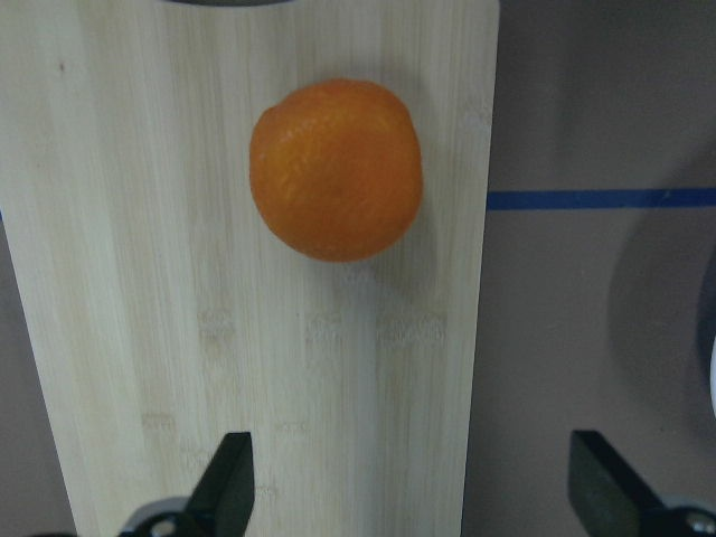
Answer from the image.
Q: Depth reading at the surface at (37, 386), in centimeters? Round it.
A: 30
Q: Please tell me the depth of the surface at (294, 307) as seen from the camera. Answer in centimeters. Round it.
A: 28
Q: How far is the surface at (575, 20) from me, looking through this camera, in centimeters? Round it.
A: 24
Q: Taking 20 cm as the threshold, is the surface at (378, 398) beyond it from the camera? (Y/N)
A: Y
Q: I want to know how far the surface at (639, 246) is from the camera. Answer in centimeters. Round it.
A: 28
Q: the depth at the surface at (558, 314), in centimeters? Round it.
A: 29
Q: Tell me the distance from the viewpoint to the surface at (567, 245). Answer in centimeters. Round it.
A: 27
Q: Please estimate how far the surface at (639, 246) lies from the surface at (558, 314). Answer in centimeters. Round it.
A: 6
